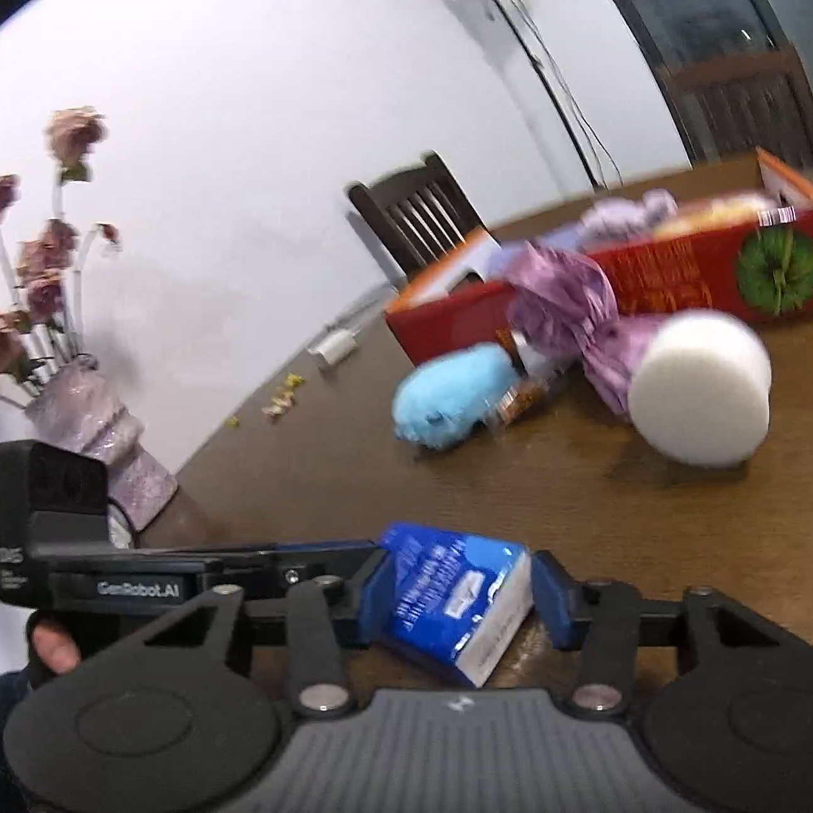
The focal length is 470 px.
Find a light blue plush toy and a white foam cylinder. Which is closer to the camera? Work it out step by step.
Light blue plush toy: pixel (449, 393), depth ≈ 28.6 cm
White foam cylinder: pixel (699, 391), depth ≈ 16.2 cm
Comparison: 16.2 < 28.6
Closer to the camera: white foam cylinder
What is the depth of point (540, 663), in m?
0.16
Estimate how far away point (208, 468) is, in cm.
56.2
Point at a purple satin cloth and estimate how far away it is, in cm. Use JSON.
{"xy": [563, 306], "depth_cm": 25.7}
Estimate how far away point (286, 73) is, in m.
0.77
